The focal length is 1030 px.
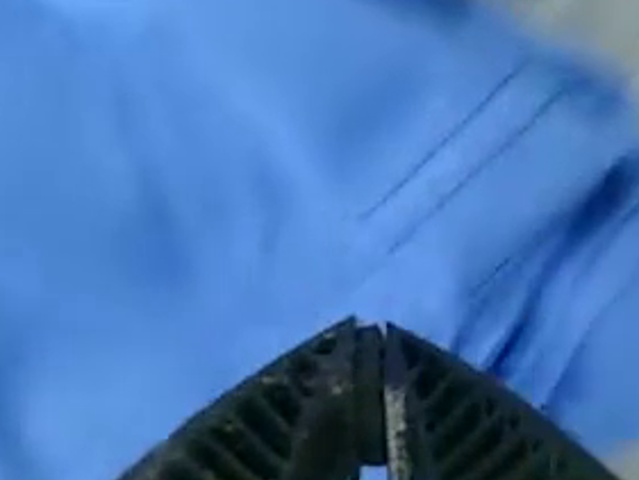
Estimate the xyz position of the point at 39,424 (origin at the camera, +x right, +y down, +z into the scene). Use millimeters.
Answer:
(-57, 38, 218)

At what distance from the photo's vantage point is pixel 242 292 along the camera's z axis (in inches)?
7.84

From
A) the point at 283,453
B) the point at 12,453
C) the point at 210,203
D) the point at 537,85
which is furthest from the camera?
the point at 12,453

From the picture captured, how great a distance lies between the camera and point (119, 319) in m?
0.207

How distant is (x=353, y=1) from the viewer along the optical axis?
172 mm

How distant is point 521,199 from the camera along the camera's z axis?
176 millimetres

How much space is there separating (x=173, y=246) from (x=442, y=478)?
104mm

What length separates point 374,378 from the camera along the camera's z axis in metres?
0.126

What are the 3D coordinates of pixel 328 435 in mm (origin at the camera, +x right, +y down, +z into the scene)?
(1, 22, 117)

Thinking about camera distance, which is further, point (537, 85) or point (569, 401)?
point (569, 401)

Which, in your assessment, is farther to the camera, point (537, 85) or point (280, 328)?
point (280, 328)

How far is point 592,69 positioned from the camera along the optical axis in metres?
0.174

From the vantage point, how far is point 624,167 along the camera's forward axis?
175mm

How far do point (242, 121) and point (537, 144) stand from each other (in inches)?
2.06

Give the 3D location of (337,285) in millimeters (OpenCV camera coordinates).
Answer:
(3, 8, 191)

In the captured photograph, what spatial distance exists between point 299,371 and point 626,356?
0.292 ft

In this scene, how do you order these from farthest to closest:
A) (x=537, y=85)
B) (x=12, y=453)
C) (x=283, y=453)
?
(x=12, y=453), (x=537, y=85), (x=283, y=453)

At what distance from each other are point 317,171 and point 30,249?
2.33 inches

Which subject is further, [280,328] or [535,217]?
[280,328]

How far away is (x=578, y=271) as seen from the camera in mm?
183

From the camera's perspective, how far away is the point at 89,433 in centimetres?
21.7

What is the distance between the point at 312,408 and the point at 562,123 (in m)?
0.081

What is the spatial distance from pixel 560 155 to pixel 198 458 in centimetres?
9.3
